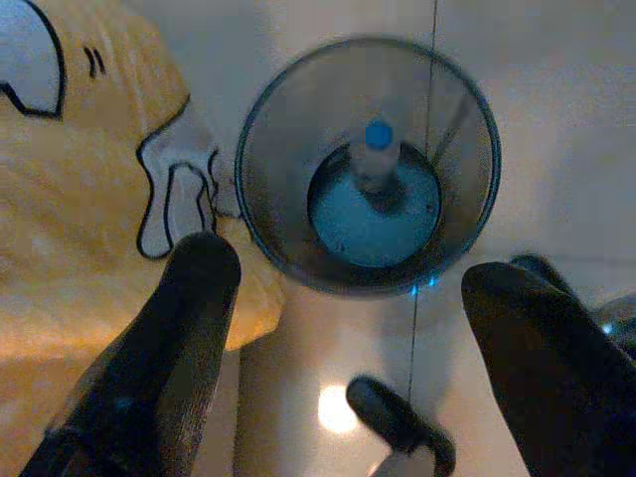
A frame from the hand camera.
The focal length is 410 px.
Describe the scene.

Two dark gripper fingers reach in from the bottom of the view toward a round, see-through container holding a small bottle with a blue cap. A yellow-orange cloth lies on the left, and a dark object with a rounded end is near the bottom. The light floor is shiny and reflects a bright spot.

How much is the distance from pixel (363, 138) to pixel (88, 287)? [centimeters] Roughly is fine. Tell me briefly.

distance from pixel (363, 138) to pixel (88, 287) is roughly 29 centimetres

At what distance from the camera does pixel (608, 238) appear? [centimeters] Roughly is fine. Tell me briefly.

Pixel (608, 238) is at a depth of 57 centimetres.

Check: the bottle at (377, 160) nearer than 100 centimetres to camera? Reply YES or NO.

YES

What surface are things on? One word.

Tile

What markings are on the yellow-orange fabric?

It has cartoon-like white shapes with dark outlines.

